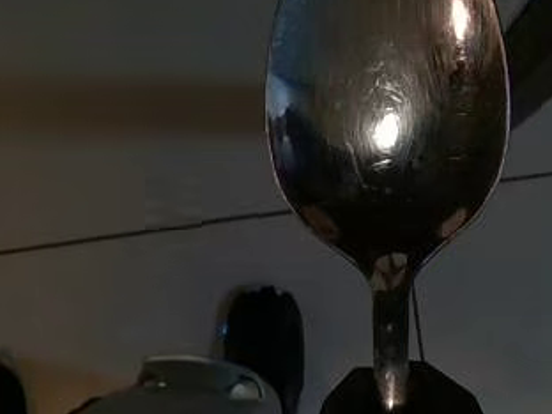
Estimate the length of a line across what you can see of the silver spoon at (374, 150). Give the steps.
True size ≈ 3.5 cm
Edge pixels: (271, 150), (505, 150)
Size in the image = 505 - 271 = 234 px
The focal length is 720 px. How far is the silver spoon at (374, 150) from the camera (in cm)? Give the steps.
Distance = focal length × true size / size in the image = 720 × 3.5 / 234 = 10.8 cm
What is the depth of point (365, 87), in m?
0.10
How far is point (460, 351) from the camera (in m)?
0.64
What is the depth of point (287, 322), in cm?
63.9
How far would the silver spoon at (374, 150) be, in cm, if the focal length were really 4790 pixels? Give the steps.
Distance = focal length × true size / size in the image = 4790 × 3.5 / 234 = 71.6 cm
